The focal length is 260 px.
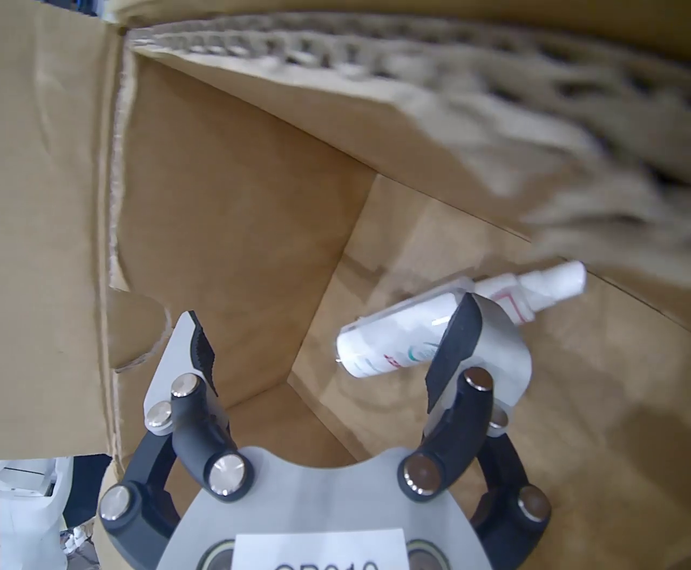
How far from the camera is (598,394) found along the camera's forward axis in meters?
0.136

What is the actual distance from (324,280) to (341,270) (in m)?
0.019

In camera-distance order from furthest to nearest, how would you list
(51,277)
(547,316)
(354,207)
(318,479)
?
(354,207)
(547,316)
(51,277)
(318,479)

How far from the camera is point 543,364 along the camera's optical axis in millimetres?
152

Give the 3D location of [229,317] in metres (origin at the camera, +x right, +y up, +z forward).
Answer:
(-0.081, -0.023, 0.196)

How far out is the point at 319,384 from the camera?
10.58 inches

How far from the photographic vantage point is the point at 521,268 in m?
0.147

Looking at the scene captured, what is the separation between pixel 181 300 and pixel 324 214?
11.2cm

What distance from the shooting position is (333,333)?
0.817ft

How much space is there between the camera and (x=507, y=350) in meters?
0.082

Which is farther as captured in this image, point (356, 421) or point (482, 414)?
point (356, 421)

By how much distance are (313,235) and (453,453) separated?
16.7cm

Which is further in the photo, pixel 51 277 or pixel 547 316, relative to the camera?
pixel 547 316

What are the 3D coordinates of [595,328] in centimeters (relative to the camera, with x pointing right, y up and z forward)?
(14.1, -2.2, 13.5)

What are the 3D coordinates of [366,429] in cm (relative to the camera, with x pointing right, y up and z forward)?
(2.5, -12.8, 23.7)

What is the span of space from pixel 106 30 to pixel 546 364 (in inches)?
10.06

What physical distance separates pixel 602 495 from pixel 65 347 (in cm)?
31.2

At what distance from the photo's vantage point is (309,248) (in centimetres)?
20.8

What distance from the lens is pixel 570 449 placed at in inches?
5.76

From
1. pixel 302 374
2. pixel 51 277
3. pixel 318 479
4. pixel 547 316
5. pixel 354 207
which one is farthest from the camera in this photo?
pixel 302 374

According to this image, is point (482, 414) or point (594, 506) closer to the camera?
point (482, 414)

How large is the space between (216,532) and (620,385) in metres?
0.192

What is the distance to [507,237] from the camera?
15.0cm
